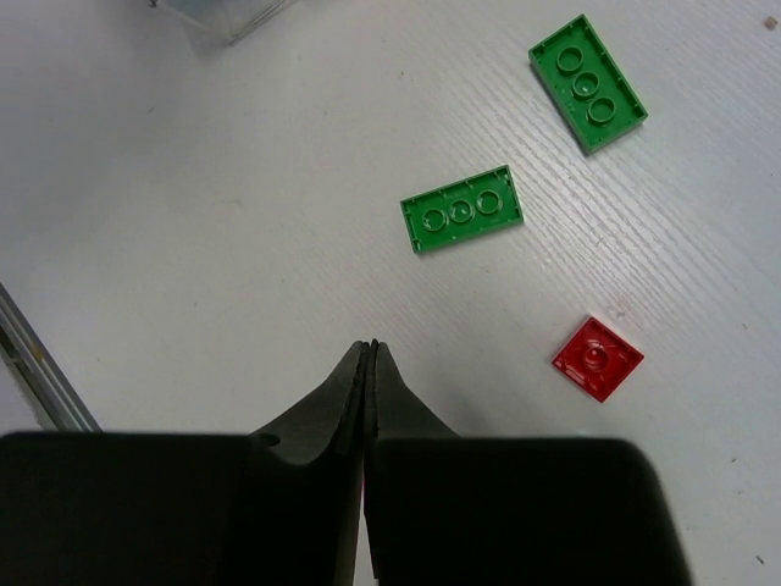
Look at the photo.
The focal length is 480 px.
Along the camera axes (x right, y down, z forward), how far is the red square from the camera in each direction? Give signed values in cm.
(10.5, 3.1, 24.6)

